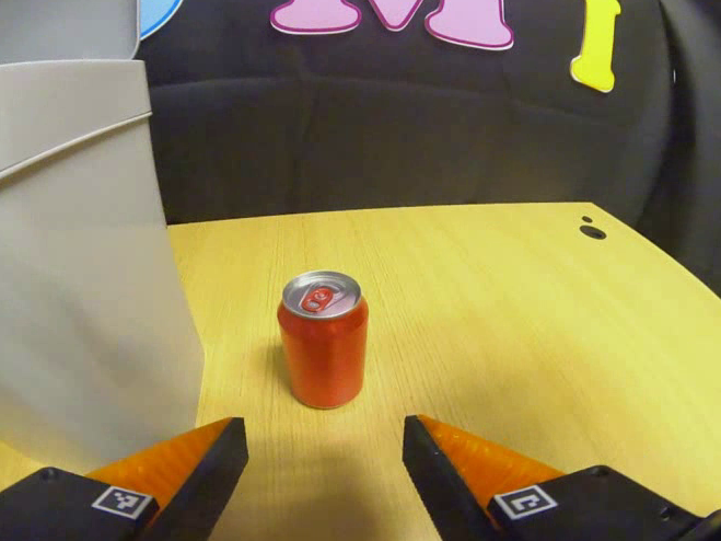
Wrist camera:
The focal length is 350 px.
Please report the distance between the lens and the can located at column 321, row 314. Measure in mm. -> 227mm.
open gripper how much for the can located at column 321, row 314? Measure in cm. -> 5.8cm.
